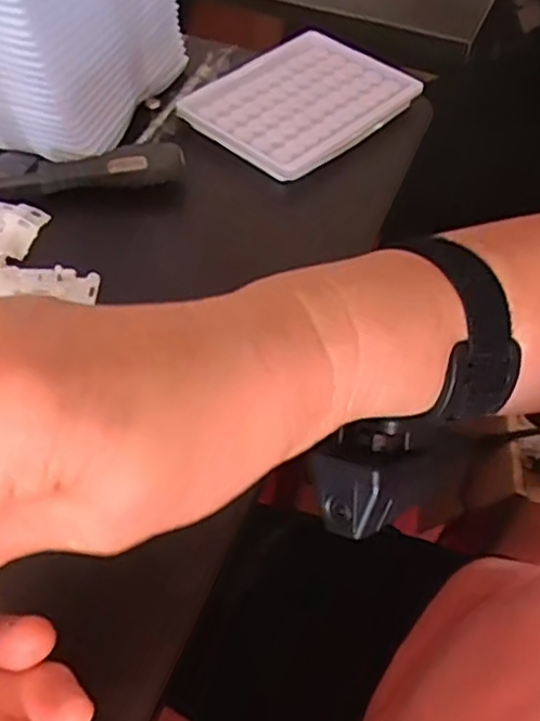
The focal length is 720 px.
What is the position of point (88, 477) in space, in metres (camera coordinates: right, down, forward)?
(-0.040, 0.026, 0.161)

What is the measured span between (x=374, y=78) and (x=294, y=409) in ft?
1.08

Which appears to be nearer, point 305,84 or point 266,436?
point 266,436

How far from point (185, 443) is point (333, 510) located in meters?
0.11

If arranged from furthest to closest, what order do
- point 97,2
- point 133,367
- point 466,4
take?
point 466,4
point 97,2
point 133,367

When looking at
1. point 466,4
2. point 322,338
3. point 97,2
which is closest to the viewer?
point 322,338

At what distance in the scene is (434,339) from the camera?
224mm

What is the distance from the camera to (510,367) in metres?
0.25

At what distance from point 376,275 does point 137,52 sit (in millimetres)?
266

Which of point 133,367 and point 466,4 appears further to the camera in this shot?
point 466,4

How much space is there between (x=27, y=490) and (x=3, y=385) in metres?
0.02

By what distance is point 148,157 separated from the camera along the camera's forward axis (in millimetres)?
388

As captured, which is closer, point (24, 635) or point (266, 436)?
point (266, 436)

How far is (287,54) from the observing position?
1.534 ft

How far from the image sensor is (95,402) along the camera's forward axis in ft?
0.52

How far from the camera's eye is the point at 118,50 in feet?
1.29

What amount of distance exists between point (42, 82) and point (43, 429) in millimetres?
268

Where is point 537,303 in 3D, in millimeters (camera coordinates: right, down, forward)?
(96, -21, 256)

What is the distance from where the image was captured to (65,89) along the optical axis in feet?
1.20

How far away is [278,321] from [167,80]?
31.5cm

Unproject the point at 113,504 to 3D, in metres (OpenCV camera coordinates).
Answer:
(-0.036, 0.033, 0.166)

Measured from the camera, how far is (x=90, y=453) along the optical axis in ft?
0.52

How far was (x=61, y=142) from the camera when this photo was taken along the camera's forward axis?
393 millimetres
